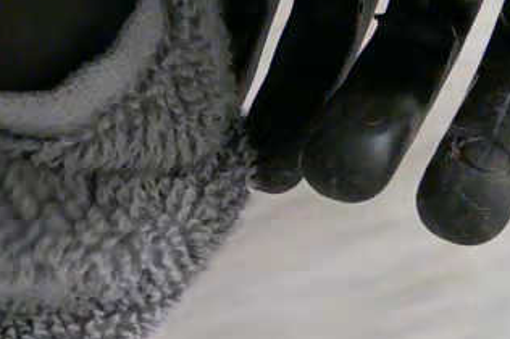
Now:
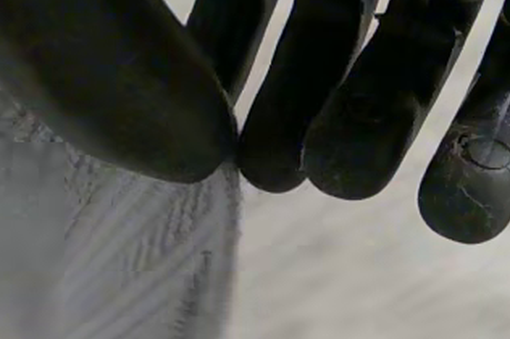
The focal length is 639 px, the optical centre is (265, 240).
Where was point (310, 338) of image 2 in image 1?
out of view
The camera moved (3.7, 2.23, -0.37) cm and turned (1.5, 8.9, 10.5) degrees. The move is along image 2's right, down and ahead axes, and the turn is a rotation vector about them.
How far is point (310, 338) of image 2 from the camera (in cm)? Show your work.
Match in image 1: out of view, so can't triangulate
Estimated depth ≈ 60.0 cm
